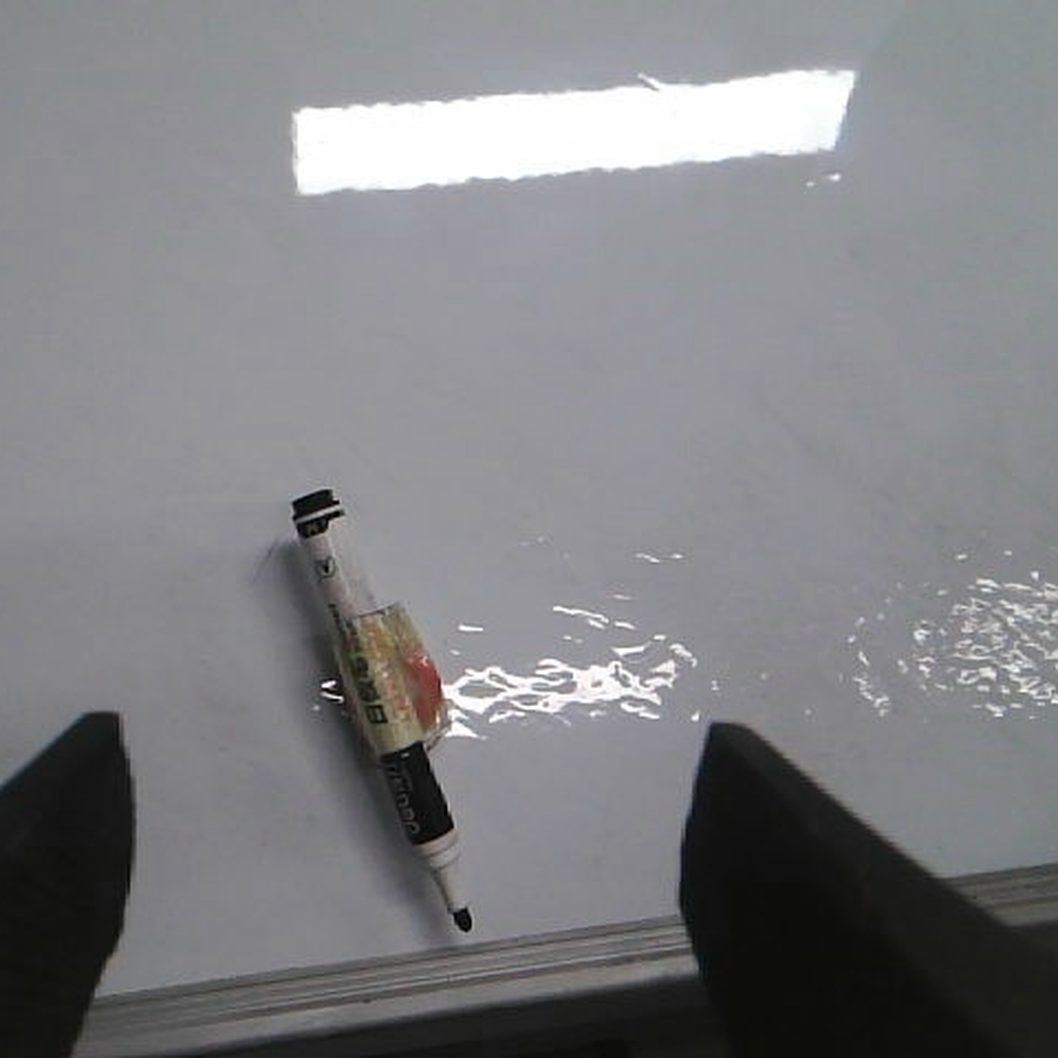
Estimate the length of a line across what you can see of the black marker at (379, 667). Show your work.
Physical size: about 13.6 cm
Edges: (324, 489), (461, 929)
Size in pixels = sqrt((461 - 324)^2 + (929 - 489)^2) = 461 px
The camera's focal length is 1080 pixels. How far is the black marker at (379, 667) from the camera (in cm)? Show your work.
Depth = focal length * physical size / size in pixels = 1080 * 13.6 / 461 = 31.9 cm
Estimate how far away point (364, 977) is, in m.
0.331
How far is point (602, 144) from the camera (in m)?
0.382
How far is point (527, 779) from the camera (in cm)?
34.6
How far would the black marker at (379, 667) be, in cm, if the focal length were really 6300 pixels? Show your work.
Depth = focal length * physical size / size in pixels = 6300 * 13.6 / 461 = 185.9 cm
